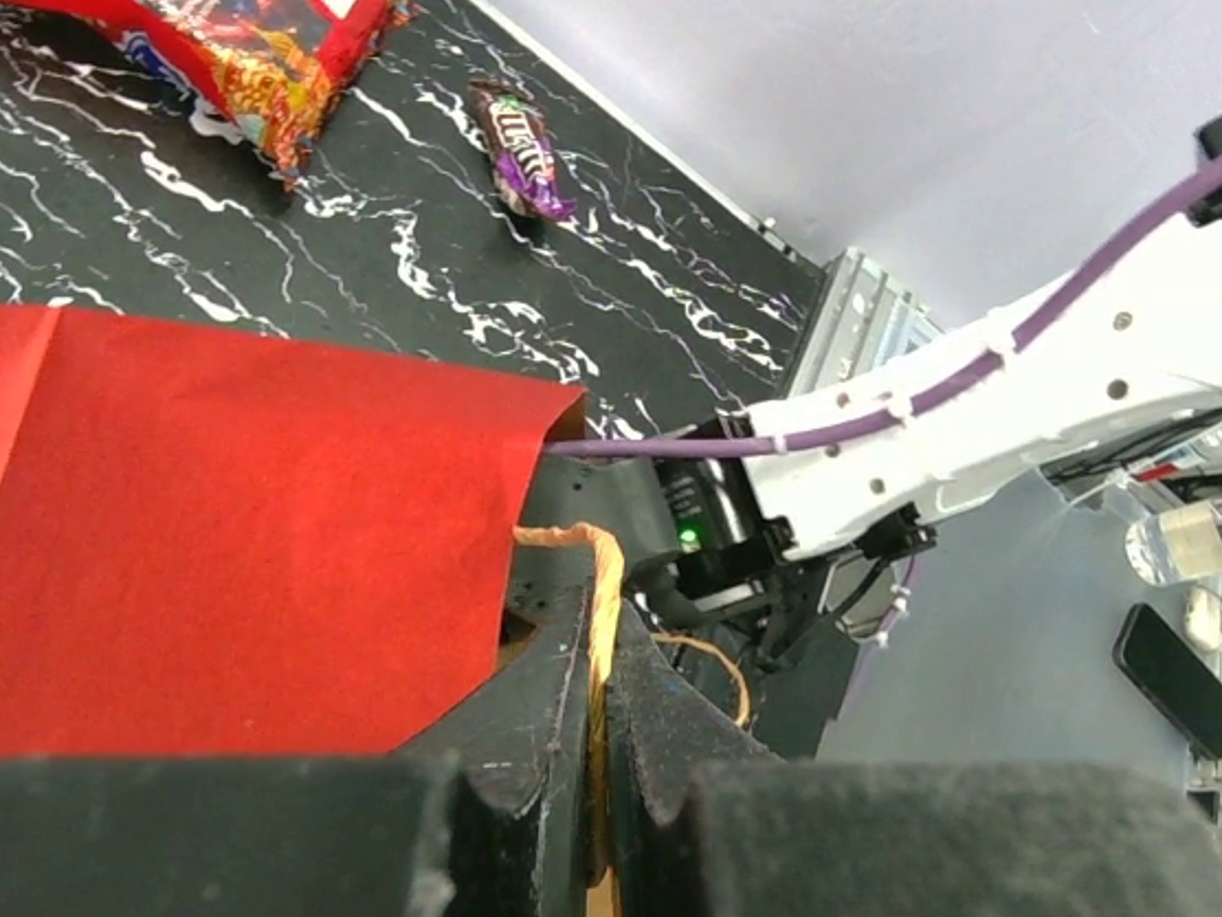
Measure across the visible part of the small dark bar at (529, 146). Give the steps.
Real size ≈ 4.6 cm
Edges: (491, 160), (551, 139)
Apparent size = √((551 - 491)² + (160 - 139)²) = 64 px
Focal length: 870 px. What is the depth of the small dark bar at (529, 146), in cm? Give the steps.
Distance from the camera = focal length · real size / apparent size = 870 · 4.6 / 64 = 62.5 cm
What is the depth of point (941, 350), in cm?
30.3
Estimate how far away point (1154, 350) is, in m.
0.265
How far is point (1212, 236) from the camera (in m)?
0.255
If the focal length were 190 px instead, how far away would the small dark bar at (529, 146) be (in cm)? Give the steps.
Distance from the camera = focal length · real size / apparent size = 190 · 4.6 / 64 = 13.7 cm
